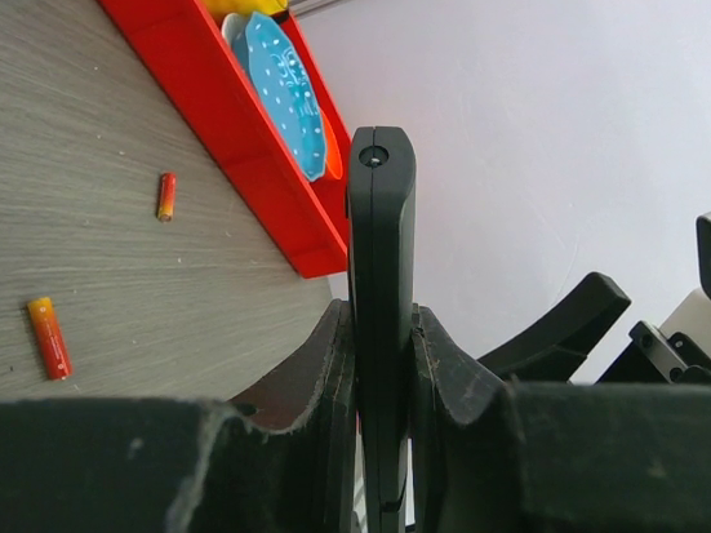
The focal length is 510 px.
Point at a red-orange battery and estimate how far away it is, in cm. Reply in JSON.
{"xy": [44, 319], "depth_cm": 25.7}
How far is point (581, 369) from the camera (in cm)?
75.7
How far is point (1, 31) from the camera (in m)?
0.291
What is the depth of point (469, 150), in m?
0.795
